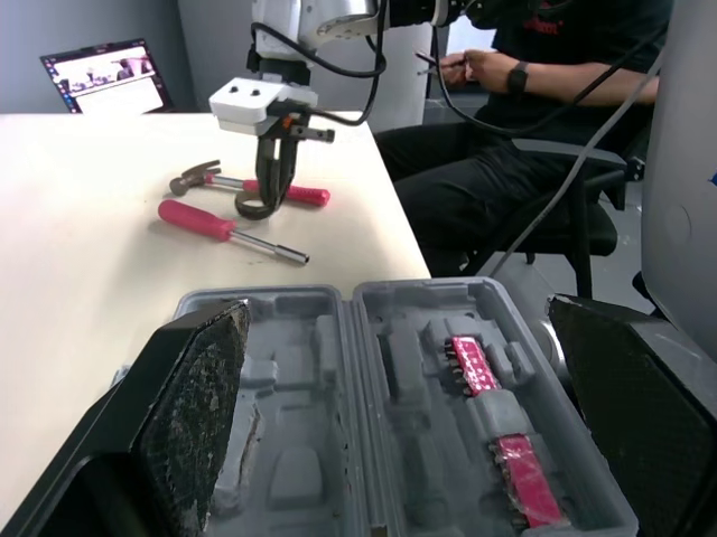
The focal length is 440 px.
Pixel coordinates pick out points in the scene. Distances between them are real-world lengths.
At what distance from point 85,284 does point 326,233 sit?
0.682 ft

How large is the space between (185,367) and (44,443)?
240 millimetres

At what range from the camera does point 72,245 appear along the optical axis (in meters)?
0.392

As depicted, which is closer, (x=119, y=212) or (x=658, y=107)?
(x=658, y=107)

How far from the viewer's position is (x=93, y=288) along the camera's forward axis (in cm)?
34.6

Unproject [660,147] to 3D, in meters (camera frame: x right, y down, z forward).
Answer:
(0.155, -0.065, 0.227)

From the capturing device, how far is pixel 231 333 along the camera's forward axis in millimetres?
89

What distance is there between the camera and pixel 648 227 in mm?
245

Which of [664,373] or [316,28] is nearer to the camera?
[664,373]

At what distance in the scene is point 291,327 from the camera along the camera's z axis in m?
0.306

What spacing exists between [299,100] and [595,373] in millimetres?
336

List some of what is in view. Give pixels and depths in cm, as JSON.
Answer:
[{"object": "pink-handled hammer", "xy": [202, 176], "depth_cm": 49.8}, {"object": "person", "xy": [538, 68], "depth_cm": 85.7}]

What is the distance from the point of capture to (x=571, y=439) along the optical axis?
244mm

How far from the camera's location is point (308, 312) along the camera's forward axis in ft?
1.049

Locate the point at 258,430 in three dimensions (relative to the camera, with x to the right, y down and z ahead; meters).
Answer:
(-0.056, 0.087, 0.240)

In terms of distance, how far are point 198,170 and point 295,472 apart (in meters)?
0.391

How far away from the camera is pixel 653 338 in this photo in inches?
2.82

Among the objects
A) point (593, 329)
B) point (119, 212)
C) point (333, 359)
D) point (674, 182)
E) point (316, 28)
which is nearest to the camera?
point (593, 329)
